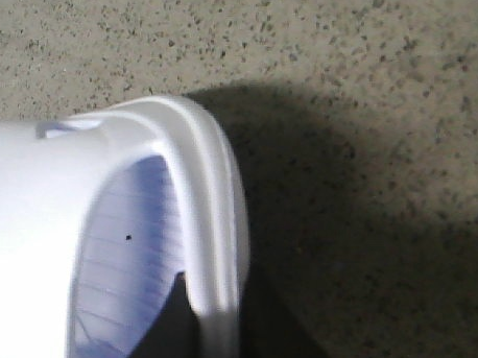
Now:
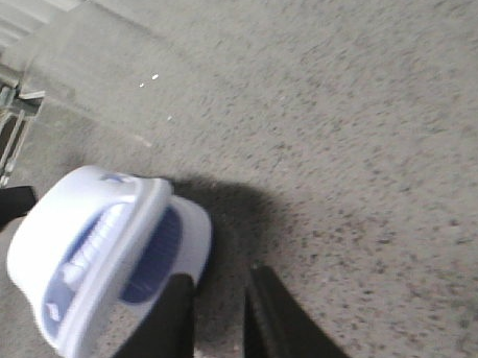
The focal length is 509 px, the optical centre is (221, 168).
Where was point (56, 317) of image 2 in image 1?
out of view
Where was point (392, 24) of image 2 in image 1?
out of view
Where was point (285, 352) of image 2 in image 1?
on the gripper
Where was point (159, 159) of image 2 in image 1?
out of view
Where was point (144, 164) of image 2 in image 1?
out of view
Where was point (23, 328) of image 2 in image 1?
out of view
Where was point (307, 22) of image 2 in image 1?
out of view
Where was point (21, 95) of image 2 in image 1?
out of view
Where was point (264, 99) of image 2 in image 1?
[7, 7]
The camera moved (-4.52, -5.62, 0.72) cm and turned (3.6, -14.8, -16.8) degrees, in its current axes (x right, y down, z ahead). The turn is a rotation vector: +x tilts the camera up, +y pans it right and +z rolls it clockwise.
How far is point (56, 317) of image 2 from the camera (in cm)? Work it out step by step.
Same point in image 1: out of view, so can't triangulate
Estimated depth ≈ 26.1 cm
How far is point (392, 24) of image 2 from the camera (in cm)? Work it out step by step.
Same point in image 1: out of view, so can't triangulate
Estimated depth ≈ 27.6 cm
